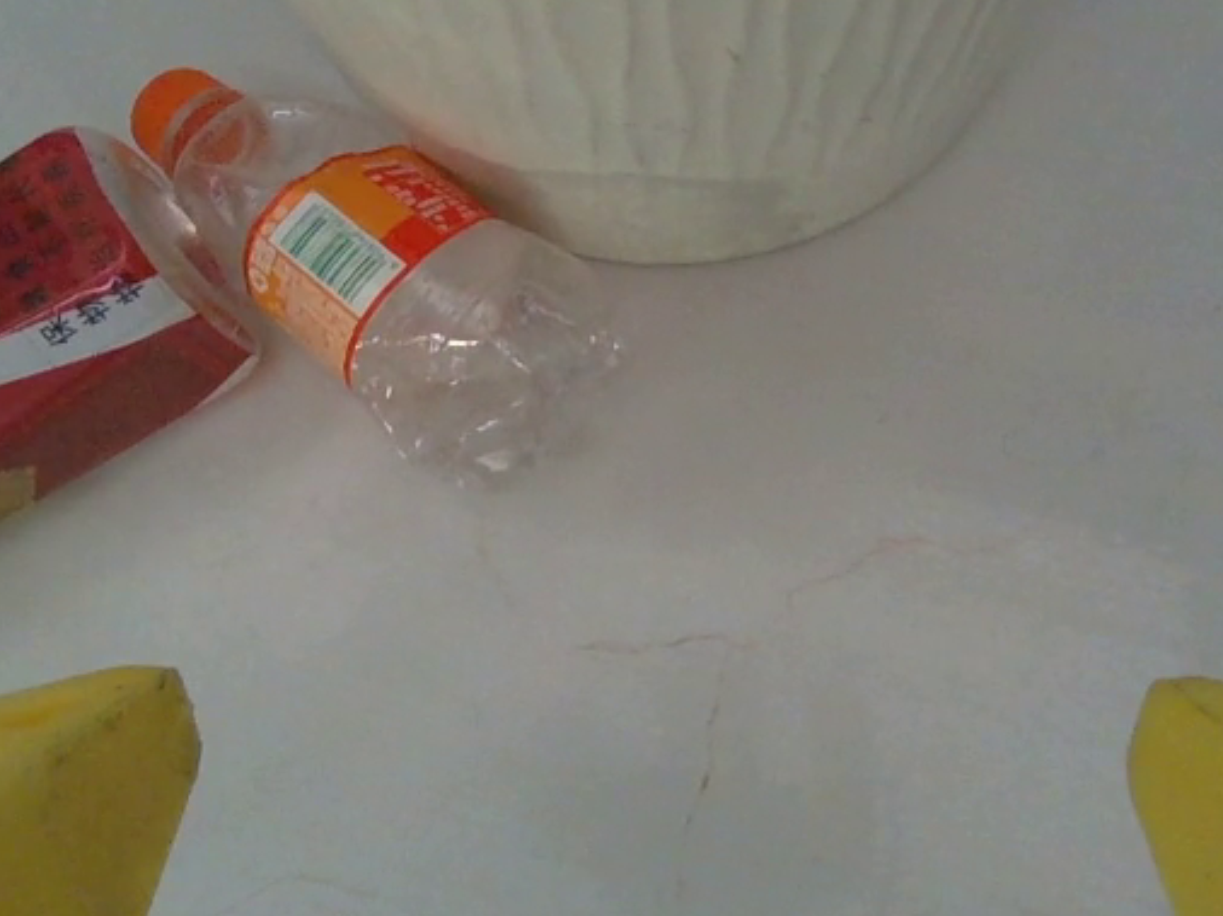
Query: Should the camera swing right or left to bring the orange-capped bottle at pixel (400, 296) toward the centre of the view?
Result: left
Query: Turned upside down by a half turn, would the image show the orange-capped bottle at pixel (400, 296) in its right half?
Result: yes
